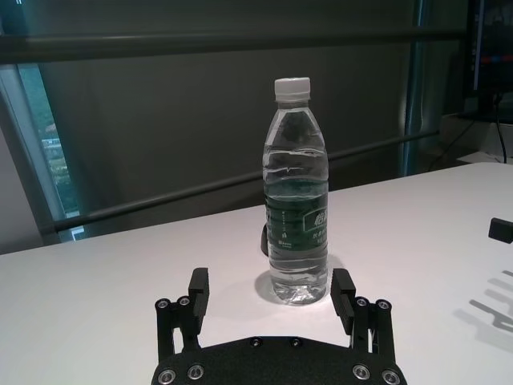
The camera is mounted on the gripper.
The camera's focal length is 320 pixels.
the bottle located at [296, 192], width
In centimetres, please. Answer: 6.1 cm
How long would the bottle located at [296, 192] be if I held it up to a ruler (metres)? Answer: 0.221 m
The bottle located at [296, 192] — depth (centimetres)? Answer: 28.5 cm
